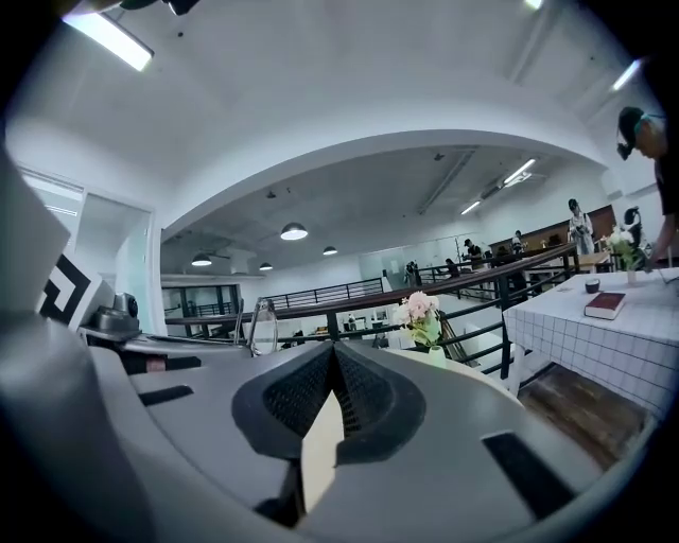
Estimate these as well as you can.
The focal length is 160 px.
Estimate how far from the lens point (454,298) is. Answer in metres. 3.480 metres.
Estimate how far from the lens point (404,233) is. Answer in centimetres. 540.2 centimetres.
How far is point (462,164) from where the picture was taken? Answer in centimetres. 276.7 centimetres.
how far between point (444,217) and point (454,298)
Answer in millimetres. 3162 millimetres.
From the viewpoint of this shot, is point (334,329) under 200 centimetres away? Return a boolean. True
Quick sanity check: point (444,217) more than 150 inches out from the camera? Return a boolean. True
